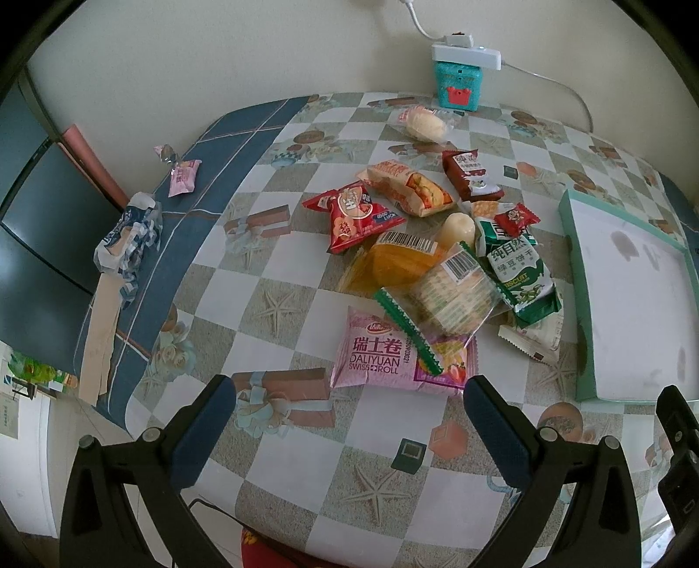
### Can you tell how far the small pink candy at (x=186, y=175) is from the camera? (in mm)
371 millimetres.

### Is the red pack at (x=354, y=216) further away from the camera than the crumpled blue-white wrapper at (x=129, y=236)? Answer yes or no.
No.

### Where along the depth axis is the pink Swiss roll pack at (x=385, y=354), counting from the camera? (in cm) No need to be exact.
17 centimetres.

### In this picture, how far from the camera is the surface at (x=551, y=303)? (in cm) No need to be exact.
16 centimetres.

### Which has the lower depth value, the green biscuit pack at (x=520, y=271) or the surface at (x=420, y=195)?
The green biscuit pack at (x=520, y=271).

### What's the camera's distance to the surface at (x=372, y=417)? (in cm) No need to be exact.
19 centimetres.

